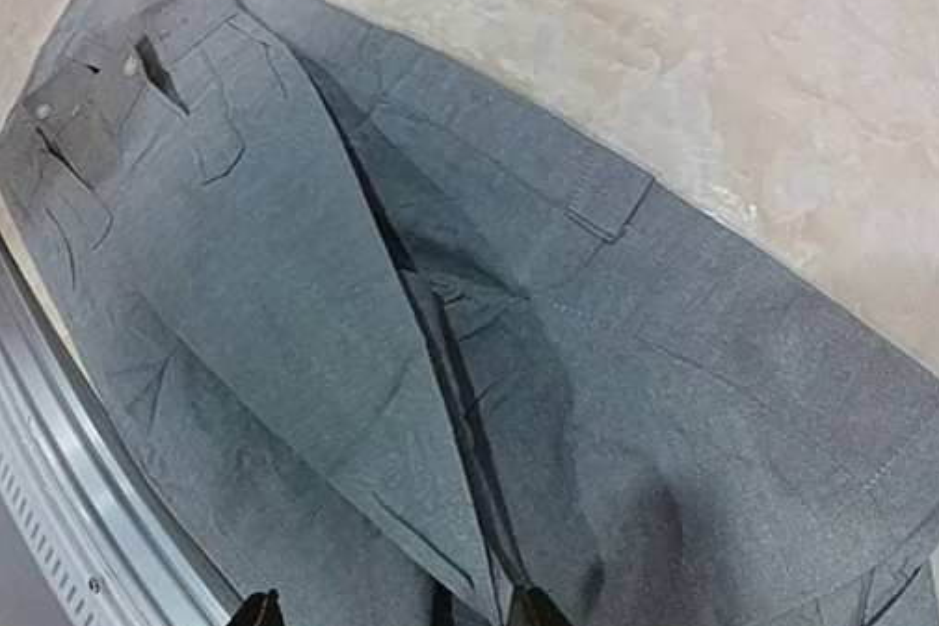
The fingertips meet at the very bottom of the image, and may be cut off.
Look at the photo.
The forward offset of the grey cloth at x=415, y=348 from the gripper's fingertips along the gripper's pointing direction is 14.8 centimeters.
To line the gripper up with the grey cloth at x=415, y=348, it needs to move 1.0 centimeters to the right.
